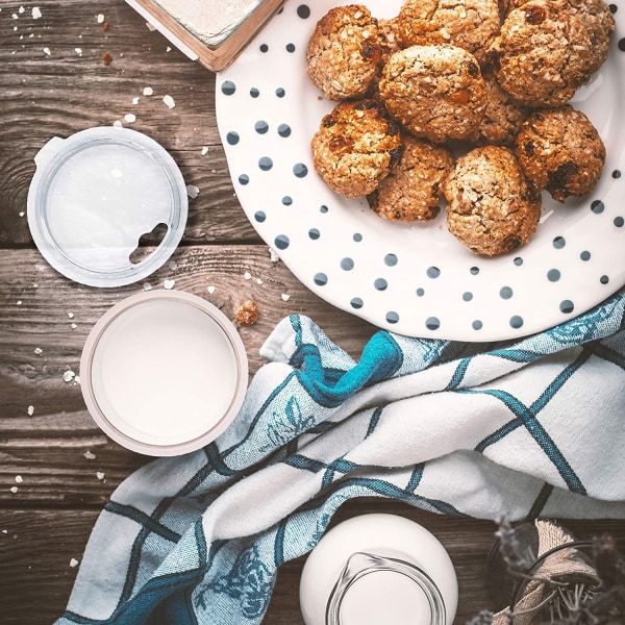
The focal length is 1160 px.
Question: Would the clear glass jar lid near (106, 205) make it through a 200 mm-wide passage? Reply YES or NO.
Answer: YES

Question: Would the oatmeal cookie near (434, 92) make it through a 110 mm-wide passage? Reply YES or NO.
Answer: YES

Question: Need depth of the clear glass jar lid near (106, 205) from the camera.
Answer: Roughly 691 mm from the viewpoint.

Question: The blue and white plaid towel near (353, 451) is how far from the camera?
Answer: The blue and white plaid towel near (353, 451) sits about 661 mm away.

